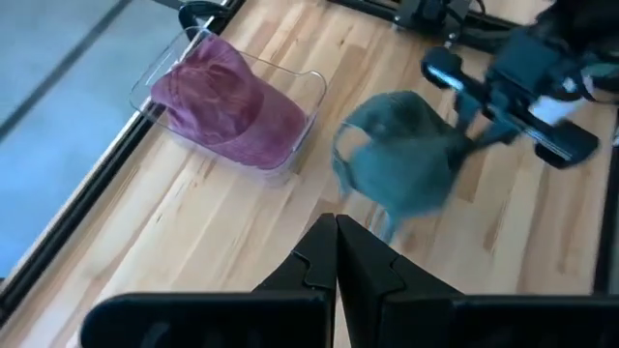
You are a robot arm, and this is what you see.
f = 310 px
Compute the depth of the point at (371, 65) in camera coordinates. 0.585 metres.
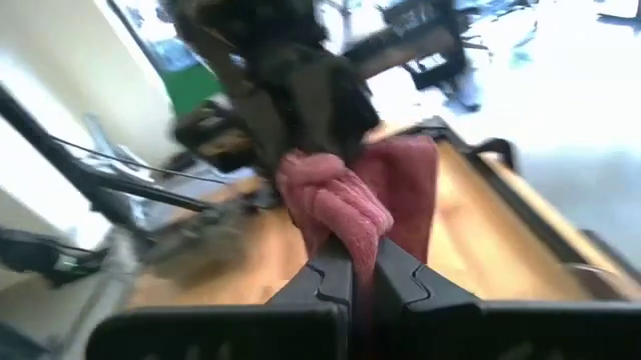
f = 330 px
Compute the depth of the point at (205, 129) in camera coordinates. 0.208 metres.
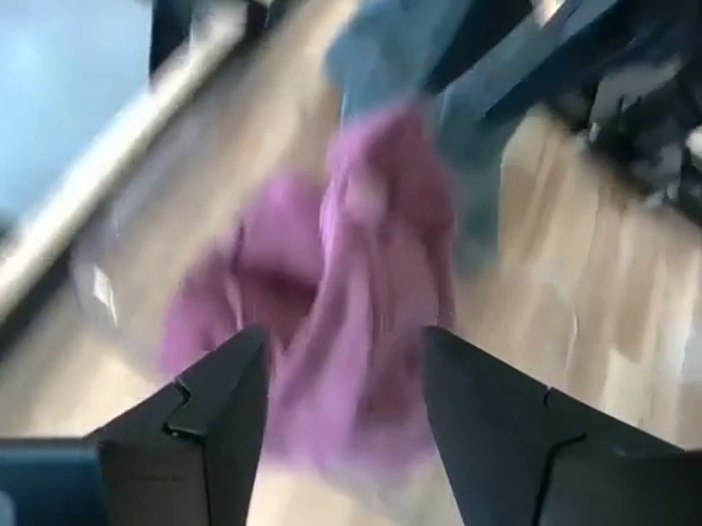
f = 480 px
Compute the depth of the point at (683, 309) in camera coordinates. 0.512 metres.
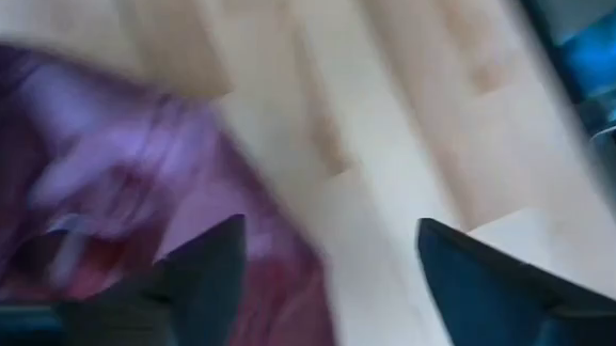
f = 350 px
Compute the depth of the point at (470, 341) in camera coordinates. 0.081 metres.
